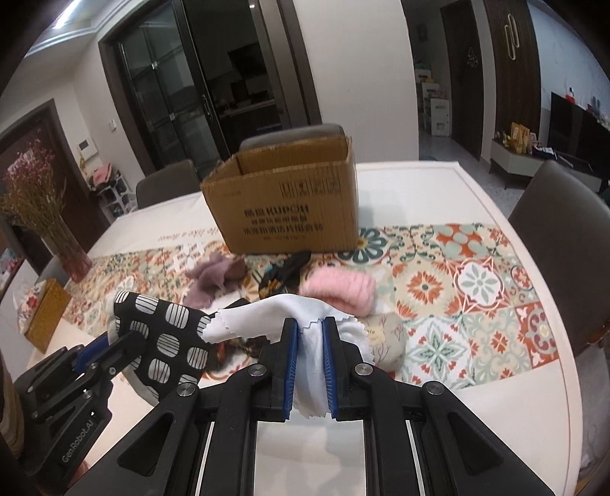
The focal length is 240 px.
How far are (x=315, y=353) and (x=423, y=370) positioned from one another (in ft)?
0.612

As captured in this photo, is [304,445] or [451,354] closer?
[304,445]

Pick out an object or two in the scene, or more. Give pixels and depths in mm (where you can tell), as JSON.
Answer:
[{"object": "dark sock", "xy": [286, 271], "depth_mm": 340}, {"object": "woven box", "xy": [45, 309]}]

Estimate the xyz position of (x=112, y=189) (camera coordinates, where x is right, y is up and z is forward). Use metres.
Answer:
(-1.750, 0.654, 1.473)

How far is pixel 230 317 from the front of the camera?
0.446ft

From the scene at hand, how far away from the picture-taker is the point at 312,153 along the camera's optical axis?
40.0 centimetres

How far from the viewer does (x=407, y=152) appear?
4.219 feet

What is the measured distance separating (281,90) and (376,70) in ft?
2.229

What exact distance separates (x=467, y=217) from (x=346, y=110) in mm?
1130

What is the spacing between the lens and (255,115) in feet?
9.482

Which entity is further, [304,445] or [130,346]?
[304,445]

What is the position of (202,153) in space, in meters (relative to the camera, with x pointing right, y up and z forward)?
(-0.847, 0.864, 1.587)

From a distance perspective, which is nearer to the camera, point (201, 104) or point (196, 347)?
point (196, 347)

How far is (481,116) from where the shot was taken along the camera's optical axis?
1.705 metres

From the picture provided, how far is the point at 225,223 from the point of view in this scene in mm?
371

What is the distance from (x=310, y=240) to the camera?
36.6 cm

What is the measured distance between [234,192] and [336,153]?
0.197 metres

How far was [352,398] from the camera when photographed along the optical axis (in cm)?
6.8
